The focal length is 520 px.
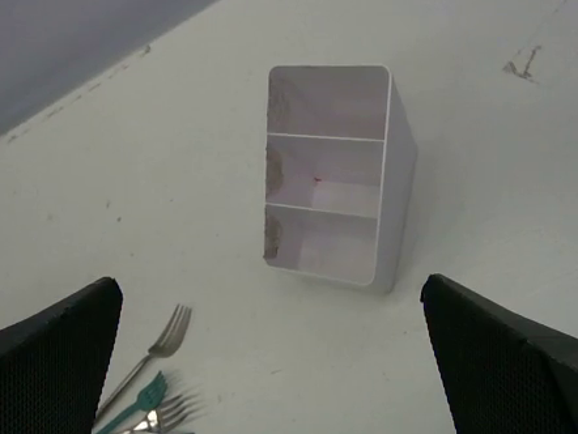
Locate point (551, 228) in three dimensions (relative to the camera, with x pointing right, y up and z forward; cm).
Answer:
(20.8, -0.9, 41.0)

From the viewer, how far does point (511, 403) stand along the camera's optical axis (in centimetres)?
9.6

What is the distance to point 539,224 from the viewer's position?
1.361 feet

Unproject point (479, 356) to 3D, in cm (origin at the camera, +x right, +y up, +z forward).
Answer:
(4.0, -2.9, 11.0)

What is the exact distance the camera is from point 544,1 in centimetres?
45.9

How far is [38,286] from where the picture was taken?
0.600m

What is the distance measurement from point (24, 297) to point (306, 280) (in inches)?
14.12

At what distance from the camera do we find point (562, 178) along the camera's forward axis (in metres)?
0.417

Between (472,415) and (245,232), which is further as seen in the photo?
(245,232)

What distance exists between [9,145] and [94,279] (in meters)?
0.259

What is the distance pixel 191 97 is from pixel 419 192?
0.285m

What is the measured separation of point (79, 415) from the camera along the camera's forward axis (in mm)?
115

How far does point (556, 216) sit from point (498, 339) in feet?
1.169

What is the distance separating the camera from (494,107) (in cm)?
45.2

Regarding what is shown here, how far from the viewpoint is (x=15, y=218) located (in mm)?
646

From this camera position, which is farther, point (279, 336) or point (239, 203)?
point (239, 203)

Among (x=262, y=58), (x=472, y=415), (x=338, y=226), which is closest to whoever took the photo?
(x=472, y=415)

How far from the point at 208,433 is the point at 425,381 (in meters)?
0.205

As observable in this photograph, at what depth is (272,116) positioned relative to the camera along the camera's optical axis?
0.402 meters

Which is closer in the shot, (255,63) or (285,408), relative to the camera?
(285,408)

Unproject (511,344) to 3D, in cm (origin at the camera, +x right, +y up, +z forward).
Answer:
(4.1, -2.3, 9.5)

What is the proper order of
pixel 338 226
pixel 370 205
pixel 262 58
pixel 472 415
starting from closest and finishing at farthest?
pixel 472 415
pixel 338 226
pixel 370 205
pixel 262 58

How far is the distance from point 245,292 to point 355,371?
129 mm
